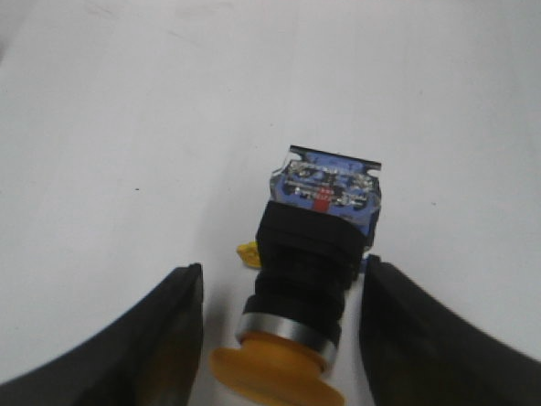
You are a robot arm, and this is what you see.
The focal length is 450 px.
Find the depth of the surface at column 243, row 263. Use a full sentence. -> The z-distance from the camera to the surface at column 243, row 263 is 0.148 meters.
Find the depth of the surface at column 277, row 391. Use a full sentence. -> The z-distance from the camera to the surface at column 277, row 391 is 0.101 meters.
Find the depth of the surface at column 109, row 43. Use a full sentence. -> The z-distance from the camera to the surface at column 109, row 43 is 0.203 meters.
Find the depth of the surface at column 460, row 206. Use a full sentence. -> The z-distance from the camera to the surface at column 460, row 206 is 0.154 meters.
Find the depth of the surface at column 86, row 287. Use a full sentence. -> The z-distance from the camera to the surface at column 86, row 287 is 0.149 meters.
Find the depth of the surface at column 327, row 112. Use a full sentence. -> The z-distance from the camera to the surface at column 327, row 112 is 0.177 meters.
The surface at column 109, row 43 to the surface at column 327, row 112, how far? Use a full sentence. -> The actual distance between the surface at column 109, row 43 and the surface at column 327, row 112 is close to 0.105 meters.
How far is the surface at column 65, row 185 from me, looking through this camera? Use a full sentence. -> In this image, the depth of the surface at column 65, row 185 is roughly 0.169 meters.
